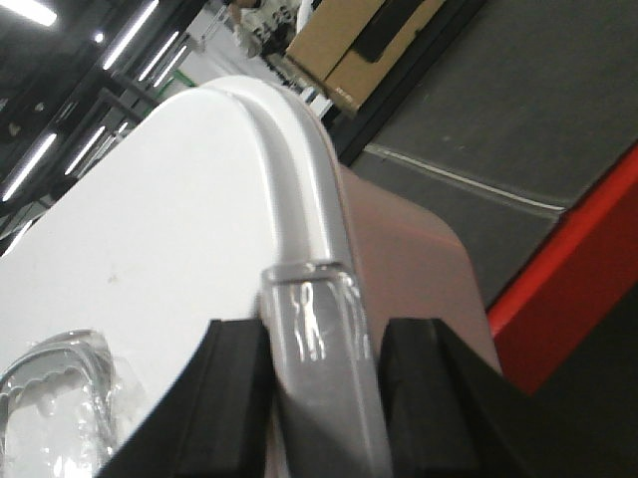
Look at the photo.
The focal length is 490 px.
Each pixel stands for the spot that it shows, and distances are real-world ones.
I'm wondering how far the point at <352, 267> is from the point at <404, 207>.
7.5 cm
Where along the depth axis is the point at <450, 418>, counting from the camera?
7.5 cm
Range to the point at <202, 113>?
16.6 cm
depth from camera for the point at <352, 267>
11.6 cm
quick check: the point at <404, 207> or the point at <456, 360> closer to cam?
The point at <456, 360>
